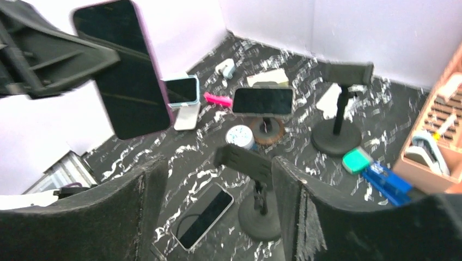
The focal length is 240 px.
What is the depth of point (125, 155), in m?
0.690
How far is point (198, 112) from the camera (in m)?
0.721
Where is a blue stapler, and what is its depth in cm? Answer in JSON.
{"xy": [395, 187], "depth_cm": 43.4}
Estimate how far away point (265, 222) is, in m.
0.483
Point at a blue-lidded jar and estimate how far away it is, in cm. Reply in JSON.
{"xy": [239, 135], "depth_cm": 55.1}
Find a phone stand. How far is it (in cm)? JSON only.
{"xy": [335, 134], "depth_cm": 55.0}
